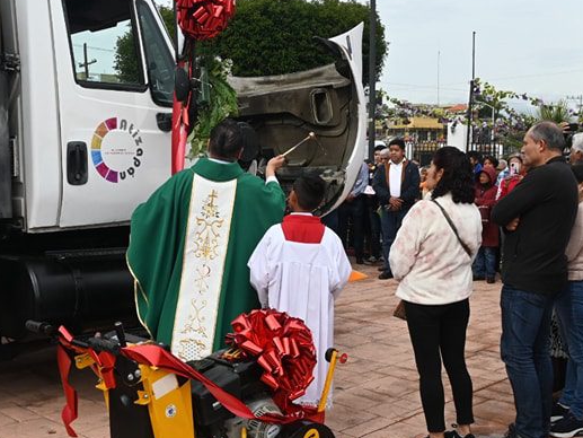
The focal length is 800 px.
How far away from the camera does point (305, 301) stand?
4.18 m

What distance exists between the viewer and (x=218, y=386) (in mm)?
3208

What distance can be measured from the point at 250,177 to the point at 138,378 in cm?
162

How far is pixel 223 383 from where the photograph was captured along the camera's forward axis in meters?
3.26

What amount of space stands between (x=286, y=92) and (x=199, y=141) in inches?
108

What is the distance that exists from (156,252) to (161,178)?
4.06 feet

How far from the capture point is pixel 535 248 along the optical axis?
4.34m

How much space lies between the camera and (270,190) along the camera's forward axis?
444 cm

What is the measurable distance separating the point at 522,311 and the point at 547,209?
55 centimetres

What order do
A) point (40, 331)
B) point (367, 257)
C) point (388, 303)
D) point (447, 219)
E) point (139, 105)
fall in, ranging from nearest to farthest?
point (40, 331) < point (447, 219) < point (139, 105) < point (388, 303) < point (367, 257)

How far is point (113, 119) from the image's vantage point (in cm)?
513

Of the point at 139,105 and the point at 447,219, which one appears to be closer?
the point at 447,219

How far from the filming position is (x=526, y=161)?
4.48m

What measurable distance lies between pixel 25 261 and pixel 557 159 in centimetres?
319

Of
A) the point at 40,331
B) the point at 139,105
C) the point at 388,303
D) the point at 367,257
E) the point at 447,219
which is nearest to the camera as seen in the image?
the point at 40,331

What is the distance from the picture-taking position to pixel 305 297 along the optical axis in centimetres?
418

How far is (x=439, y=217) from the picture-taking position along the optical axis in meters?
4.26

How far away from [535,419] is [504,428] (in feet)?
1.68

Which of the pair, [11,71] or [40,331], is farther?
[11,71]

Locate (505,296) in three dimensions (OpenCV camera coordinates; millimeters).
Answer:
(1173, 425, 4508)

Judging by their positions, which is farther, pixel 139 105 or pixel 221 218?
pixel 139 105

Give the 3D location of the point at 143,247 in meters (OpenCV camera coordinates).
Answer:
(-0.80, 0.16, 4.29)

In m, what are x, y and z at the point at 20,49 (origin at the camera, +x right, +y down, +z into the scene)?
(-1.66, -1.04, 4.79)
